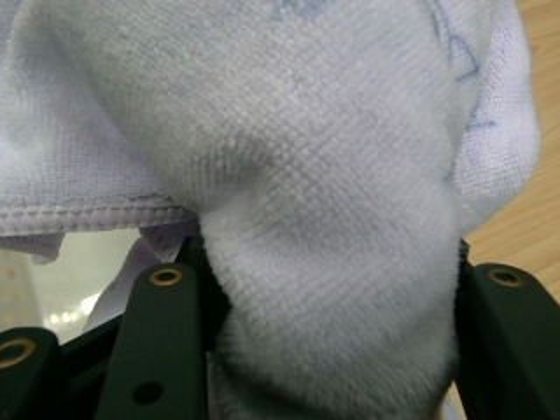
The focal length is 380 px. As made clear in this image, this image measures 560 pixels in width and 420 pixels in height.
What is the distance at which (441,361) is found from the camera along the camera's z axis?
0.228 ft

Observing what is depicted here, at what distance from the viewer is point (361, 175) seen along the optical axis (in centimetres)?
6.1

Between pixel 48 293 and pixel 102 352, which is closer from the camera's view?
pixel 102 352

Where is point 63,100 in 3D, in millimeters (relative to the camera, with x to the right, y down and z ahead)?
(-48, -25, 84)

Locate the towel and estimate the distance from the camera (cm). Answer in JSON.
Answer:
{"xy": [322, 175], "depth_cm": 6.1}

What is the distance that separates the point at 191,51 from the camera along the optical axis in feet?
0.205

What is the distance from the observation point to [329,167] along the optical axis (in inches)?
2.38

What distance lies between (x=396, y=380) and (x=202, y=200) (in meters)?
0.047

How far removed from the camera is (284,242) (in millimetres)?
64

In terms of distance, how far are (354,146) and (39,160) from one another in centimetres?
7.1

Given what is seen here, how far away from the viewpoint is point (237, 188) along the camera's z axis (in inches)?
2.62

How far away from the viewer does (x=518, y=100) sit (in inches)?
3.72

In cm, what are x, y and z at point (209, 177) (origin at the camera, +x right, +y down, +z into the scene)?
(-1.3, -0.6, 6.7)

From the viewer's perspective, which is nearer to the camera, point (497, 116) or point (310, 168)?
point (310, 168)

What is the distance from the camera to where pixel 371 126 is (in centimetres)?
6.2
